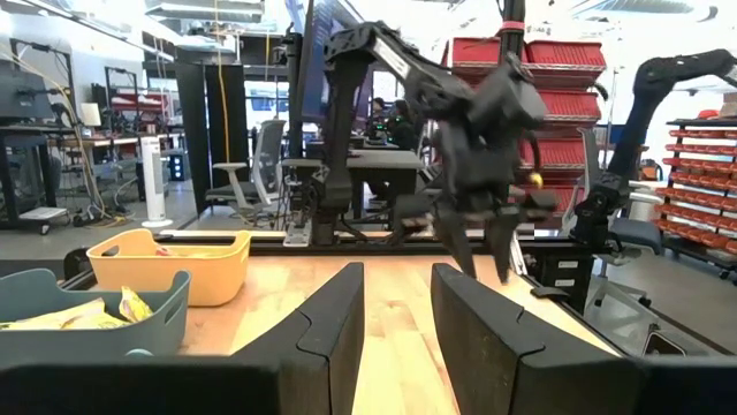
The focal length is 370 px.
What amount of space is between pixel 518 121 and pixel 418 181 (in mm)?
928

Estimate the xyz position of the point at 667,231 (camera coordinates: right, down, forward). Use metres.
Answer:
(2.900, 0.192, 3.620)

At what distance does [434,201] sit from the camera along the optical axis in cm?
42.1

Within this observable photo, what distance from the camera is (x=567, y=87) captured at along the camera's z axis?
2962mm

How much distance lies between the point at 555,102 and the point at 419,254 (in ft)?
8.73

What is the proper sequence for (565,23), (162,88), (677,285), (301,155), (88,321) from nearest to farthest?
(88,321)
(301,155)
(677,285)
(565,23)
(162,88)

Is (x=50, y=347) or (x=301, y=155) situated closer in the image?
(x=50, y=347)

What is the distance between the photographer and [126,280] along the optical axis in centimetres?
49.8

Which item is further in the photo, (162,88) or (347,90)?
(162,88)

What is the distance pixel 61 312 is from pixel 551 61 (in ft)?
10.83

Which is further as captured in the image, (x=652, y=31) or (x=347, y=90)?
(x=652, y=31)

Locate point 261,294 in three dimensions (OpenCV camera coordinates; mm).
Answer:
(-172, 130, 584)

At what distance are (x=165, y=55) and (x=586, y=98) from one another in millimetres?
4896

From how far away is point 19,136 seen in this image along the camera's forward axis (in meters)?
3.44

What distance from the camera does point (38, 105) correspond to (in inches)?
143.03

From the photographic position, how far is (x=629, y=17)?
13.336ft

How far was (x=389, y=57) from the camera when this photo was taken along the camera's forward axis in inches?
21.59

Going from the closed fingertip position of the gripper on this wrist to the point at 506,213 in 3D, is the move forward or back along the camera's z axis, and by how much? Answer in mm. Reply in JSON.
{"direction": "forward", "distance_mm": 297}

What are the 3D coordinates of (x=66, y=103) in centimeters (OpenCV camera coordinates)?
(-312.1, -110.7, 377.5)

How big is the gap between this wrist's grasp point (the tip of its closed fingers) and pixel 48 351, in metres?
0.37

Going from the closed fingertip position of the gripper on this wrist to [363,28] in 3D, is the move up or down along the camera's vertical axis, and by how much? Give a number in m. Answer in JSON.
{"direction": "up", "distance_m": 0.310}

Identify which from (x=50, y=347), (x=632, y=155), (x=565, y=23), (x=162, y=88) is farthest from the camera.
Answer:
(x=162, y=88)

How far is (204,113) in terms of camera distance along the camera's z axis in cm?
324.7

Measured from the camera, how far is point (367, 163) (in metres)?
1.34

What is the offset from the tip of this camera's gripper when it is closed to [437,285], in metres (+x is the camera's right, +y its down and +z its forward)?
(0.007, 0.000, -0.012)

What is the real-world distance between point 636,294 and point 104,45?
19.829ft

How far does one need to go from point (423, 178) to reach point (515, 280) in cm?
71.4
